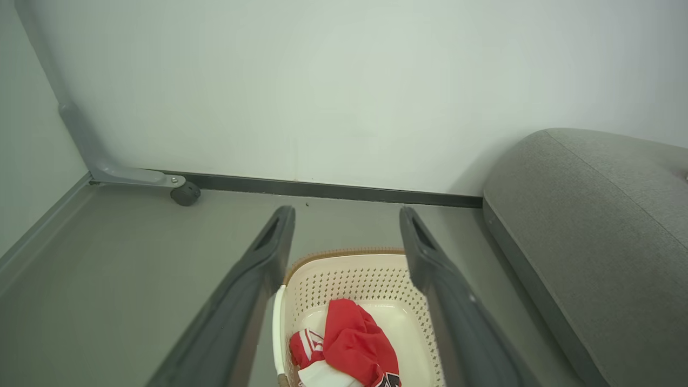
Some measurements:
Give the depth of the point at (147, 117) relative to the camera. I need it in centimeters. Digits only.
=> 57.1
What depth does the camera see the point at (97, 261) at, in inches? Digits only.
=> 19.6
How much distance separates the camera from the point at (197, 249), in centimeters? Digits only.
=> 55.7
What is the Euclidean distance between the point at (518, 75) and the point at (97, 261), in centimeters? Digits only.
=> 96.2
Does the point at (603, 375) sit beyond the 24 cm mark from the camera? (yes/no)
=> Yes.
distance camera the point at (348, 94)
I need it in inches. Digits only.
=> 22.7
